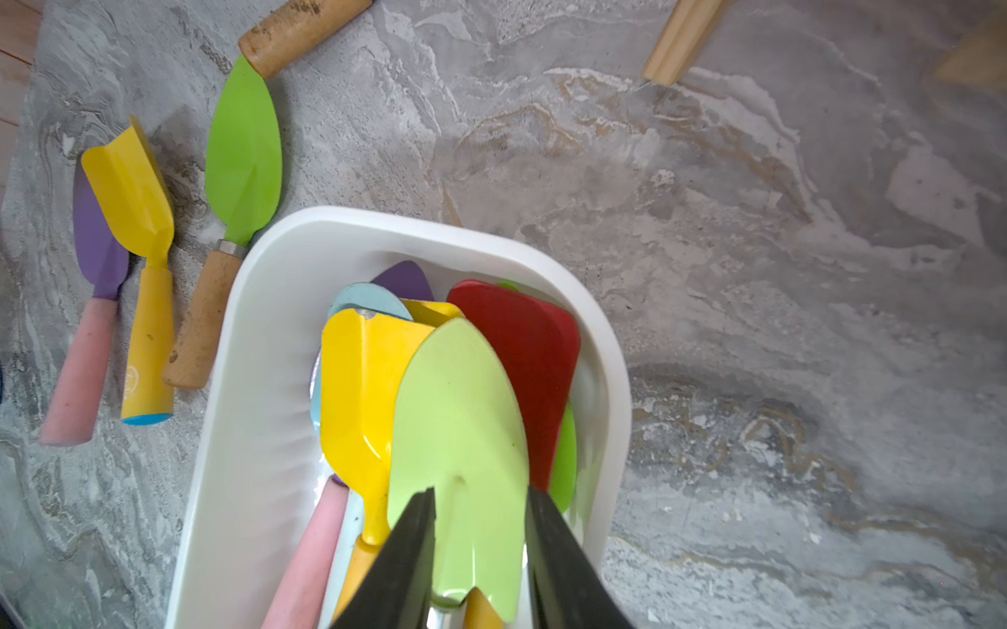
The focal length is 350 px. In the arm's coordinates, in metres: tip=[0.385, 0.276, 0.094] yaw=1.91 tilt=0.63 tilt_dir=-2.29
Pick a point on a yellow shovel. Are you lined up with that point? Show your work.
Yellow shovel: pixel (120, 166)
Where the gripper would land if it went straight down: (514, 472)
Gap right in the picture ≈ -0.310 m
Gap up in the picture ≈ 0.159 m
Picture right, in the arm's axes = (cos(yaw), sin(yaw)) = (cos(1.91), sin(1.91)) = (-0.333, 0.943)
Picture up, in the arm's axes = (-sin(yaw), cos(yaw)) = (-0.943, -0.333)
Move = gap right · picture right + gap up · picture up = -0.310 · (-0.333, 0.943) + 0.159 · (-0.943, -0.333) = (-0.047, -0.345) m
Target = tip + move = (0.385, 0.276) + (-0.047, -0.345) = (0.338, -0.069) m
Distance to move = √((-0.047)² + (-0.345)²) = 0.348 m
Lined up (within 0.02 m)? 0.348 ≥ 0.02, so no
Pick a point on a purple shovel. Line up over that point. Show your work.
Purple shovel: pixel (103, 258)
Where the gripper would land if it went straight down: (514, 472)
Gap right in the picture ≈ -0.355 m
Gap up in the picture ≈ 0.100 m
Picture right, in the arm's axes = (cos(yaw), sin(yaw)) = (cos(1.91), sin(1.91)) = (-0.333, 0.943)
Picture up, in the arm's axes = (-sin(yaw), cos(yaw)) = (-0.943, -0.333)
Move = gap right · picture right + gap up · picture up = -0.355 · (-0.333, 0.943) + 0.100 · (-0.943, -0.333) = (0.024, -0.368) m
Target = tip + move = (0.385, 0.276) + (0.024, -0.368) = (0.409, -0.092) m
Distance to move = √(0.024² + (-0.368)²) = 0.369 m
Lined up before the move (within 0.02 m)? 0.369 ≥ 0.02, so no
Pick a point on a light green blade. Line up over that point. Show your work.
Light green blade: pixel (459, 448)
Where the gripper would land if it went straight down: (514, 472)
Gap right in the picture ≈ -0.022 m
Gap up in the picture ≈ 0.004 m
Picture right, in the arm's axes = (cos(yaw), sin(yaw)) = (cos(1.91), sin(1.91)) = (-0.333, 0.943)
Picture up, in the arm's axes = (-sin(yaw), cos(yaw)) = (-0.943, -0.333)
Move = gap right · picture right + gap up · picture up = -0.022 · (-0.333, 0.943) + 0.004 · (-0.943, -0.333) = (0.004, -0.022) m
Target = tip + move = (0.385, 0.276) + (0.004, -0.022) = (0.389, 0.254) m
Distance to move = √(0.004² + (-0.022)²) = 0.022 m
Lined up before the move (within 0.02 m)? 0.022 ≥ 0.02, so no
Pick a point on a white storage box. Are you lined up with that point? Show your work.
White storage box: pixel (260, 464)
Where the gripper would land if it went straight down: (514, 472)
Gap right in the picture ≈ -0.129 m
Gap up in the picture ≈ -0.015 m (measured parallel to the ground, though from here the point appears above the landing spot)
Picture right, in the arm's axes = (cos(yaw), sin(yaw)) = (cos(1.91), sin(1.91)) = (-0.333, 0.943)
Picture up, in the arm's axes = (-sin(yaw), cos(yaw)) = (-0.943, -0.333)
Move = gap right · picture right + gap up · picture up = -0.129 · (-0.333, 0.943) + (-0.015) · (-0.943, -0.333) = (0.057, -0.117) m
Target = tip + move = (0.385, 0.276) + (0.057, -0.117) = (0.442, 0.159) m
Distance to move = √(0.057² + (-0.117)²) = 0.130 m
Lined up (within 0.02 m)? 0.130 ≥ 0.02, so no
